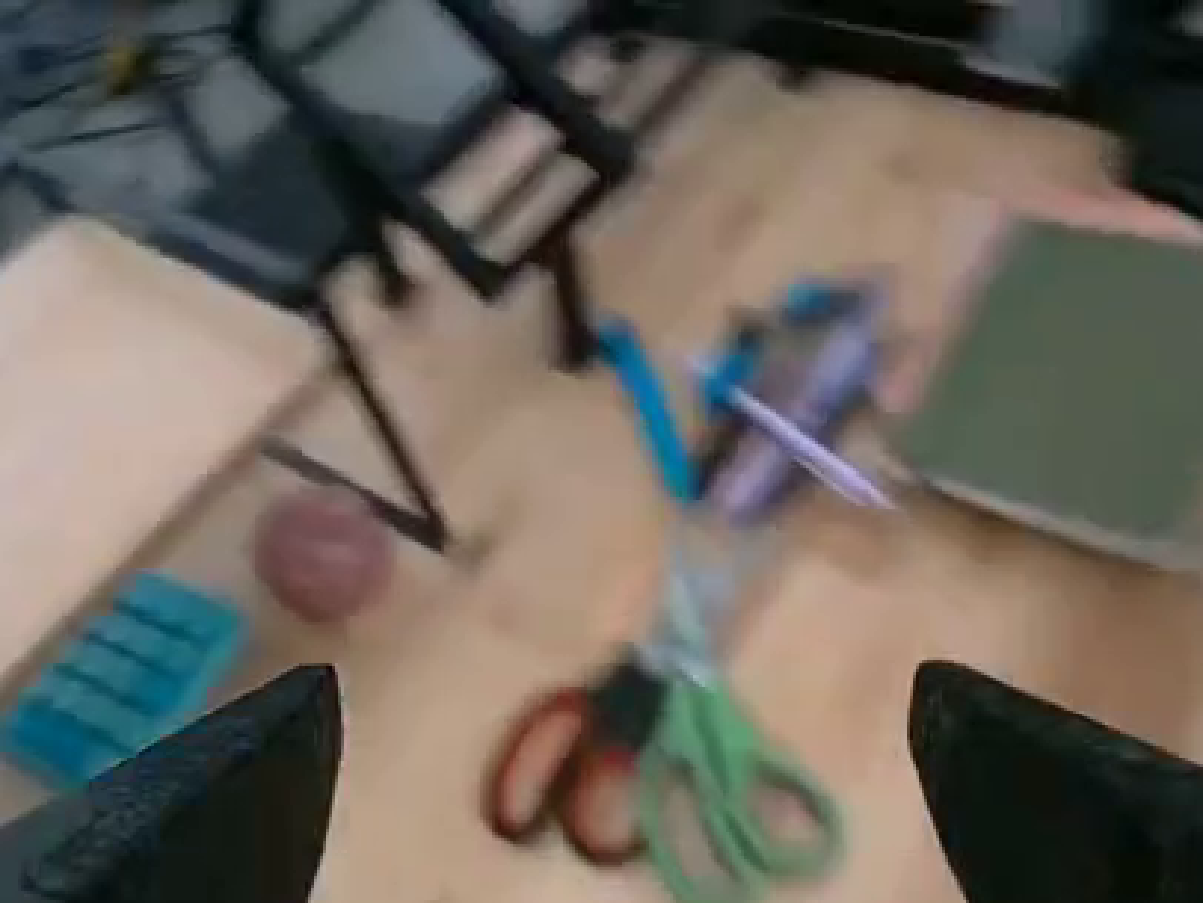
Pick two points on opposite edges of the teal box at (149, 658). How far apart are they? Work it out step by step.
True size ≈ 11.0 cm
Endpoints: (44, 773), (208, 595)
Size in pixels = √((208 − 44)² + (773 − 595)²) = 242 px
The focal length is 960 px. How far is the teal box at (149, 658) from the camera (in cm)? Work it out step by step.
Distance from the camera = focal length × true size ÷ size in pixels = 960 × 11.0 ÷ 242 = 43.6 cm
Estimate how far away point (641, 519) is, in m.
0.48
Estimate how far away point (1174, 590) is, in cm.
41.0
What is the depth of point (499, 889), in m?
0.39
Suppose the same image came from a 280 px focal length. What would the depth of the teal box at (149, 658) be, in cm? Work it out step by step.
Distance from the camera = focal length × true size ÷ size in pixels = 280 × 11.0 ÷ 242 = 12.7 cm
